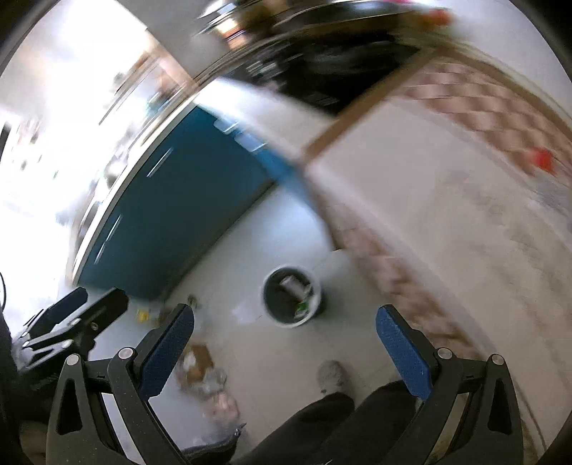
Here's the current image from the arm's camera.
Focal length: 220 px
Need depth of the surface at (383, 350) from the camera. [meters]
Roughly 0.814 m from the viewpoint.
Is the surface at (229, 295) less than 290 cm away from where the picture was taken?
Yes.
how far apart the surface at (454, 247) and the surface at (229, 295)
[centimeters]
About 122.6 cm apart.
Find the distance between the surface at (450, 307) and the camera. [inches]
I'd estimate 7.3 in.
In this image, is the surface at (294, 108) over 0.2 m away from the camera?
Yes.
